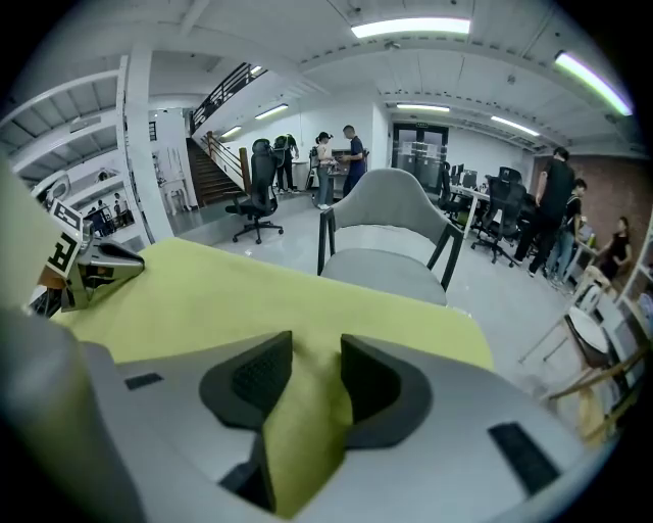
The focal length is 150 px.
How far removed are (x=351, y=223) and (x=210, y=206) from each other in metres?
3.33

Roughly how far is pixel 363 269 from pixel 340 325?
448 mm

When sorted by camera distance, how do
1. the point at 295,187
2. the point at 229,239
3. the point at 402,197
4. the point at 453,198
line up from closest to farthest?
1. the point at 402,197
2. the point at 229,239
3. the point at 453,198
4. the point at 295,187

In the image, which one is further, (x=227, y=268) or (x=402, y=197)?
(x=402, y=197)

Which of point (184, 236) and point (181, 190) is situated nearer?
point (184, 236)

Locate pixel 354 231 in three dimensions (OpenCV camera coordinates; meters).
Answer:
(0.511, -0.430, 2.095)

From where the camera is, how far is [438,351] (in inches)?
3.69

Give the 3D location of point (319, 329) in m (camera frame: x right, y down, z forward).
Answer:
(0.002, 0.056, 0.122)

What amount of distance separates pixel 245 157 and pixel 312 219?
2.61 meters

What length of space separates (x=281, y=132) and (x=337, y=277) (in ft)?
15.56

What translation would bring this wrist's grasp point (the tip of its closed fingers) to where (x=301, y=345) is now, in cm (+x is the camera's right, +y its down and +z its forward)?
(-0.6, 1.3, 0.5)

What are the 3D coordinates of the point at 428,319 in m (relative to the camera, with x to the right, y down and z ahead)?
(0.102, 0.053, 0.120)

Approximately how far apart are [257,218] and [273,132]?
3.55m

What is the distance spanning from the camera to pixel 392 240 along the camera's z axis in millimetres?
1855

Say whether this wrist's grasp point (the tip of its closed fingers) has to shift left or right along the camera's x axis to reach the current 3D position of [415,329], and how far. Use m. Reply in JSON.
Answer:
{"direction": "right", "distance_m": 0.091}

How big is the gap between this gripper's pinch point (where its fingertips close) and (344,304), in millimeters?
49

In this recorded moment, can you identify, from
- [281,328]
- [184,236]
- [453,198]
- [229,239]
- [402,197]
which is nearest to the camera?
[281,328]

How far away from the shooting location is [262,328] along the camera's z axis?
0.420ft

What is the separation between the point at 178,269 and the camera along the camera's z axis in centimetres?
19.8

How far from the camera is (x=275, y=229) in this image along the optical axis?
216.8cm

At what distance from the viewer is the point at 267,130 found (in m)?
3.53

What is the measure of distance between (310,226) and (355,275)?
1.85 m

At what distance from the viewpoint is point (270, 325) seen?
0.13 metres

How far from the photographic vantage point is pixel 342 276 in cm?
51.2

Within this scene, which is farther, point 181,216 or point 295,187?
point 295,187

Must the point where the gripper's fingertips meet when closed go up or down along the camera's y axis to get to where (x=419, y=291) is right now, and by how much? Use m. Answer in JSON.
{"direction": "down", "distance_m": 0.042}

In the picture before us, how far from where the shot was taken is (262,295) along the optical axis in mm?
155
